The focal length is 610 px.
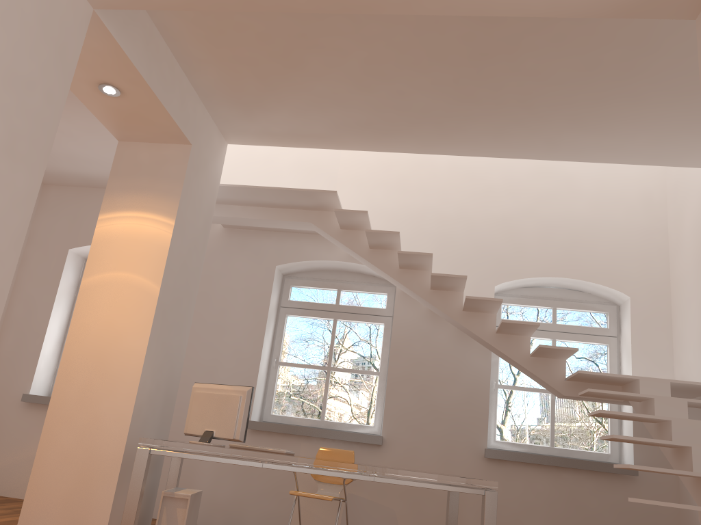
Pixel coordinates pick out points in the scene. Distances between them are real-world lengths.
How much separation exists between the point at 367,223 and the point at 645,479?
3396mm

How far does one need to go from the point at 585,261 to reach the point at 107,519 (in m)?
4.82

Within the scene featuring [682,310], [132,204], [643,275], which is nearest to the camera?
[132,204]

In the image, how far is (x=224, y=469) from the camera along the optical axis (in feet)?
19.3

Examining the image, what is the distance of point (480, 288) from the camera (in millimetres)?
6163

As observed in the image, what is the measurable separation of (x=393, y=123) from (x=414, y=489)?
333 centimetres

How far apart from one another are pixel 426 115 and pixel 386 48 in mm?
849

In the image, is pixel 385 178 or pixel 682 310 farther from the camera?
pixel 385 178

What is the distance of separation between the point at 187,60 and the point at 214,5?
1.28 meters

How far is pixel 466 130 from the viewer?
4.90m

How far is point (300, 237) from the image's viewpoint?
6.57 m

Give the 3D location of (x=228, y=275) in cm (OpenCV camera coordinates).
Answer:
(-131, 14, 652)

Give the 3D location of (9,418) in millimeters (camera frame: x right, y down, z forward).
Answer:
(-3532, 1615, 6296)

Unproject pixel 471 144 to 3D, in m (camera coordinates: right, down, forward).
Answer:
(1.01, -0.99, 5.10)

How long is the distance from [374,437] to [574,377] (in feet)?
6.33

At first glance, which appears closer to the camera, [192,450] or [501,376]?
[192,450]

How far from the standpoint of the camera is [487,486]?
3.77 metres

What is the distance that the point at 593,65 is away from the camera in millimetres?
3953

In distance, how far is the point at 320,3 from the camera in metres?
3.13

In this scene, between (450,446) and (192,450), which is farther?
(450,446)

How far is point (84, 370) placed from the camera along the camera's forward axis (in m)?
4.34

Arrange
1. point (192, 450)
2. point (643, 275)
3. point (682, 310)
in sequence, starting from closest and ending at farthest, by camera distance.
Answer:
point (192, 450), point (682, 310), point (643, 275)

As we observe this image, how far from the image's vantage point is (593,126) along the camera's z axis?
15.2ft
